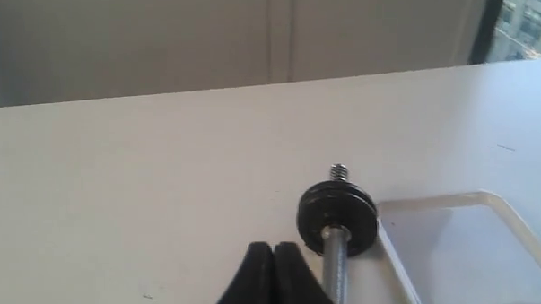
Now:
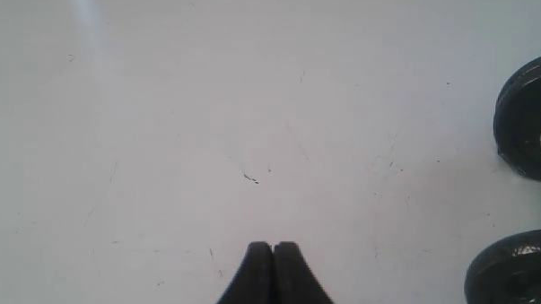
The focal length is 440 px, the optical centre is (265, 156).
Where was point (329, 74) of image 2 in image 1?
[194, 198]
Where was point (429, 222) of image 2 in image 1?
hidden
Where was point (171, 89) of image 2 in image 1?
[74, 233]
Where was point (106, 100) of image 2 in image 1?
[22, 255]
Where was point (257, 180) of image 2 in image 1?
[153, 297]
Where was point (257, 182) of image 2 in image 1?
[153, 299]
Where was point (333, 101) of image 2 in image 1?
[198, 221]
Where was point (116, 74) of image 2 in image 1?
[26, 229]
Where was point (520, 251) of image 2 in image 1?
out of view
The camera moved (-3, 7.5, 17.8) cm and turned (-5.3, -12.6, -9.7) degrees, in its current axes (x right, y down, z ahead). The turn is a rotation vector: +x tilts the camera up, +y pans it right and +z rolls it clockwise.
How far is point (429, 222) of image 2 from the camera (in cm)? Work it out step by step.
Same point in image 1: hidden, so can't triangulate
Depth ≈ 29.4 cm
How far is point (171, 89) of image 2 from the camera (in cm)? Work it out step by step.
Same point in image 1: (74, 233)
Lens distortion: small
Without the rotation = (74, 233) rotated by (5.3, 12.6, 9.7) degrees = (175, 165)
Shift in y = 165 − 89 = 76 px
Pixels from centre = 165 − 156 = 9 px
Depth = (focal length × move down − pixels from centre × move ahead) / shift = (440 × 7.5 − 9 × 17.8) / 76 = (3300 − 160.2) / 76 = 3139.8 / 76 = 41.3 cm
